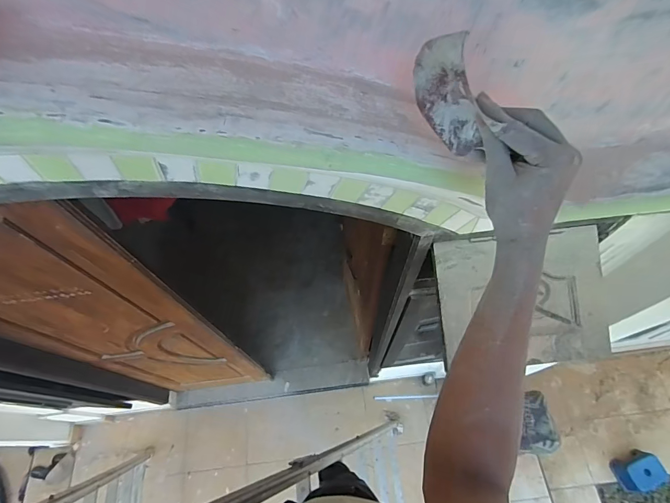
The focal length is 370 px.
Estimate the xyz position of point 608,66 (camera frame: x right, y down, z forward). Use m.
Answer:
(0.335, -0.228, 0.451)

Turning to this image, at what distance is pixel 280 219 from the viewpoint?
288.1 cm

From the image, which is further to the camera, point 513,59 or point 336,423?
point 336,423

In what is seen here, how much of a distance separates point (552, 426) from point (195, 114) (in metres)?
2.680

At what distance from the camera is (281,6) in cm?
34.6

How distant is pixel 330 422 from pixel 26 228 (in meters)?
2.294

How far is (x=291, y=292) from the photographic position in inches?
114.35

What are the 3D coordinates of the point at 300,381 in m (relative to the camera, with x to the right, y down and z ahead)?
(-0.254, 0.964, 2.738)

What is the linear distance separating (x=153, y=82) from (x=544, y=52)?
0.422 metres

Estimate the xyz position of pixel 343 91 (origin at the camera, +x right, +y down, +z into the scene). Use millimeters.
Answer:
(9, -180, 412)

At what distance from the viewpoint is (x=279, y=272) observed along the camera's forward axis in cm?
292.1

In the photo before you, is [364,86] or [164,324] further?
[164,324]

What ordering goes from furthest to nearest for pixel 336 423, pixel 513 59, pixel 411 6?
pixel 336 423 > pixel 513 59 > pixel 411 6

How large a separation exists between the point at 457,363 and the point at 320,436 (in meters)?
2.493

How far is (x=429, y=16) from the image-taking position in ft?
1.211

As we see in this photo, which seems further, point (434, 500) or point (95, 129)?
point (434, 500)

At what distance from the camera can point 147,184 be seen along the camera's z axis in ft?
1.775

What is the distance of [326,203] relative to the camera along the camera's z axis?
634mm

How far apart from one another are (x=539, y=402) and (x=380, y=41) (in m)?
2.573

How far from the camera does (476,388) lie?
0.362m

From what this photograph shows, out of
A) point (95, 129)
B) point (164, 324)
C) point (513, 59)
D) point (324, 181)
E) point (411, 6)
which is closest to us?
point (95, 129)

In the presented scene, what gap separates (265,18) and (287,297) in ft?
8.654

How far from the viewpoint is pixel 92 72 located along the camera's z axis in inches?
12.82
